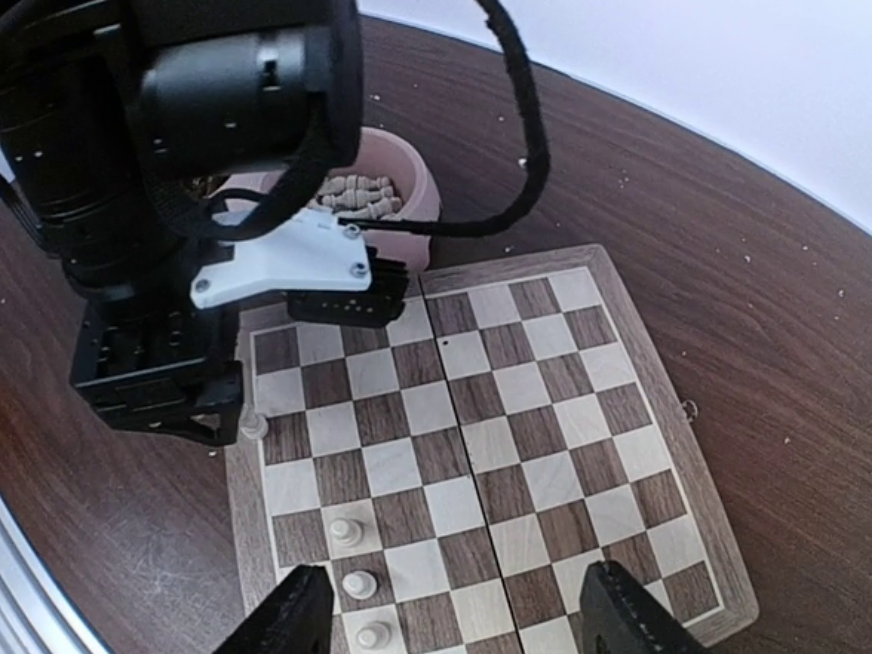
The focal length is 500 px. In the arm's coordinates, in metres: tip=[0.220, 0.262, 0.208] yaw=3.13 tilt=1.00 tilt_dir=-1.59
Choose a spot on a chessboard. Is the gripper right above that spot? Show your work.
Chessboard: pixel (496, 444)
Going straight down, the gripper lands at: (454, 607)
Offset right in the picture ≈ 0.025 m
Offset up in the picture ≈ 0.093 m
Picture right, in the arm's axes = (cos(yaw), sin(yaw)) = (cos(3.13), sin(3.13)) = (-1.000, 0.012)
Picture up, in the arm's axes = (-sin(yaw), cos(yaw)) = (-0.012, -1.000)
Move = offset right · picture right + offset up · picture up = 0.025 · (-1.000, 0.012) + 0.093 · (-0.012, -1.000) = (-0.026, -0.093) m
Goal = tip + move = (0.220, 0.262) + (-0.026, -0.093) = (0.194, 0.169) m
Distance to move = √((-0.026)² + (-0.093)²) = 0.097 m
Lined up (within 0.02 m)? 0.097 ≥ 0.02, so no
